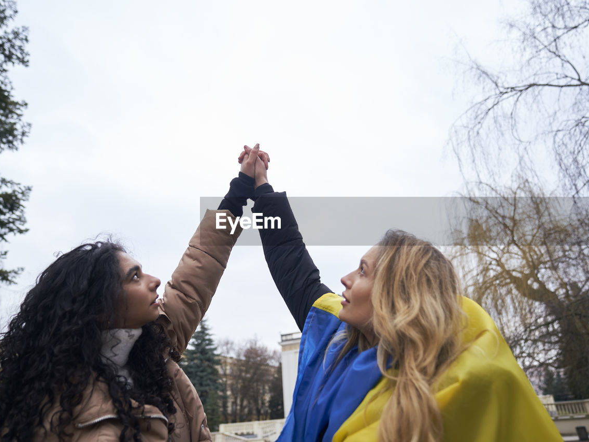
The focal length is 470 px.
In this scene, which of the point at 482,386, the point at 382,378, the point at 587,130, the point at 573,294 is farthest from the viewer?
the point at 573,294

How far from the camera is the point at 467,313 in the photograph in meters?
1.37

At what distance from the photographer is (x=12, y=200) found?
9829mm

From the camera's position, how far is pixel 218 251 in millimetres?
1950

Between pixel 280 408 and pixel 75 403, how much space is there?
38.2 metres

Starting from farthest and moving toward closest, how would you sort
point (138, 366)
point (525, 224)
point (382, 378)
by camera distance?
1. point (525, 224)
2. point (138, 366)
3. point (382, 378)

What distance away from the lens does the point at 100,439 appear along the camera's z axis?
1.29 m

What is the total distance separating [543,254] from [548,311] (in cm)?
100

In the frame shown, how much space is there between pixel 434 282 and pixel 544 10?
569 cm

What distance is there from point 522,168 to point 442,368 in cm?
644

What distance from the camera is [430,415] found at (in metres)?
1.13

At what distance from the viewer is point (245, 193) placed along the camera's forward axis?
2210mm

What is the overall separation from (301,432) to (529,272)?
8.34 metres

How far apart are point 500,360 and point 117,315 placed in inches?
47.5

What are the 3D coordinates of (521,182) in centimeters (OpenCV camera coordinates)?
(432, -73, 884)

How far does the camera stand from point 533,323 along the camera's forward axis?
8.24m

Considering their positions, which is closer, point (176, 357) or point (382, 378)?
point (382, 378)

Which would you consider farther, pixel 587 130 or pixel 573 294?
pixel 573 294

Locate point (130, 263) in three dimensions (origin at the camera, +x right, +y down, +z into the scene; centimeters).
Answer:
(-59, 15, 169)

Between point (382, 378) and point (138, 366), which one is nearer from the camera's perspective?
point (382, 378)

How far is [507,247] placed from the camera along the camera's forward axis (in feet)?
30.0

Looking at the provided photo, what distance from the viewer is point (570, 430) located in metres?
20.6

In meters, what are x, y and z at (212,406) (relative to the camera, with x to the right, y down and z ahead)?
(-4.28, 9.71, 24.48)
